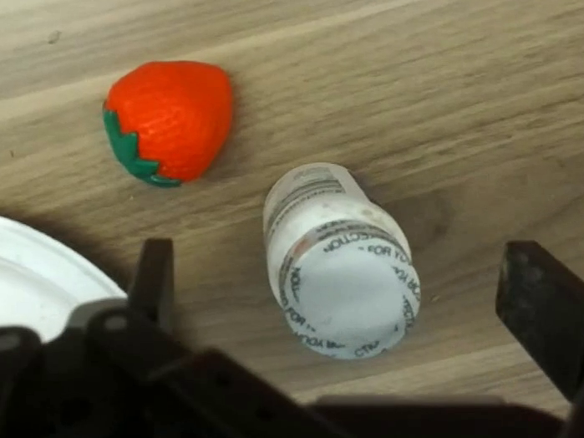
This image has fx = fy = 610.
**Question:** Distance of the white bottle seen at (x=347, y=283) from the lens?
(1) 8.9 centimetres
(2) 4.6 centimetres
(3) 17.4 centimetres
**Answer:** 3

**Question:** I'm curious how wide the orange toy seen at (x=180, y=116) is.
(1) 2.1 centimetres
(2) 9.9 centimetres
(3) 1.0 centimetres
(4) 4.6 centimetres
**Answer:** 4

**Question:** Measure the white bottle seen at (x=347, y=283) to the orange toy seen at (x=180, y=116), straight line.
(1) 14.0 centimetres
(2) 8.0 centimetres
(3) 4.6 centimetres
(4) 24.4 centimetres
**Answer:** 2

